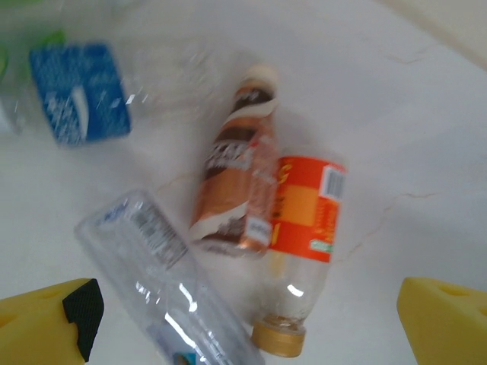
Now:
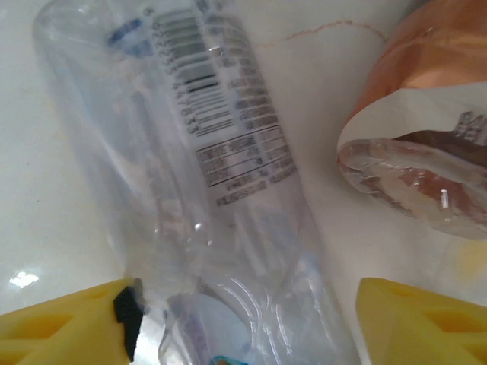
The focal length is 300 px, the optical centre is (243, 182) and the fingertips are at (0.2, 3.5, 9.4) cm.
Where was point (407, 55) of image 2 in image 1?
[201, 203]
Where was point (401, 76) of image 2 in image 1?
[199, 214]
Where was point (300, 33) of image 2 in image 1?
[164, 185]
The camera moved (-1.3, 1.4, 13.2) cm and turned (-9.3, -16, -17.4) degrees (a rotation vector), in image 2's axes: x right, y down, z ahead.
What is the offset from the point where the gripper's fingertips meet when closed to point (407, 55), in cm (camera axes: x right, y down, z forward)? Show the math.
In image 1: (201, 203)
Lens distortion: small
Without the rotation = (201, 203) rotated by (9.3, 16, 17.4) degrees = (287, 154)
Parallax in x = 287 − 407 = -120 px
Pixels from centre = 287 − 243 = 44 px
Depth = (focal length × move right − pixels from centre × move ahead) ÷ parallax = (300 × (-1.3) − 44 × 13.2) ÷ (-120) = (-390 − 580.8) ÷ (-120) = -970.8 ÷ (-120) = 8.1 cm
Right of the camera = (x − centre x) × depth ÷ focal length = (407 − 243) × 8.1 ÷ 300 = 4.4 cm
Down from the camera = (y − centre y) × depth ÷ focal length = (55 − 182) × 8.1 ÷ 300 = -3.4 cm
From the fingertips = (right, down, depth) − fingertips = (4.4, -3.4, 8.1) − (0.2, 3.5, 9.4) = (4.2, -6.9, -1.3) cm
Between the fingers? no
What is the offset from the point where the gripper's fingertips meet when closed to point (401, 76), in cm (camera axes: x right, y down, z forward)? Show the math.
In image 1: (199, 214)
Lens distortion: small
Without the rotation = (199, 214) rotated by (9.3, 16, 17.4) degrees = (282, 164)
Parallax in x = 282 − 401 = -119 px
Pixels from centre = 282 − 243 = 39 px
Depth = (focal length × move right − pixels from centre × move ahead) ÷ parallax = (300 × (-1.3) − 39 × 13.2) ÷ (-119) = (-390 − 514.8) ÷ (-119) = -904.8 ÷ (-119) = 7.6 cm
Right of the camera = (x − centre x) × depth ÷ focal length = (401 − 243) × 7.6 ÷ 300 = 4.0 cm
Down from the camera = (y − centre y) × depth ÷ focal length = (76 − 182) × 7.6 ÷ 300 = -2.7 cm
From the fingertips = (right, down, depth) − fingertips = (4.0, -2.7, 7.6) − (0.2, 3.5, 9.4) = (3.8, -6.2, -1.8) cm
Between the fingers? no
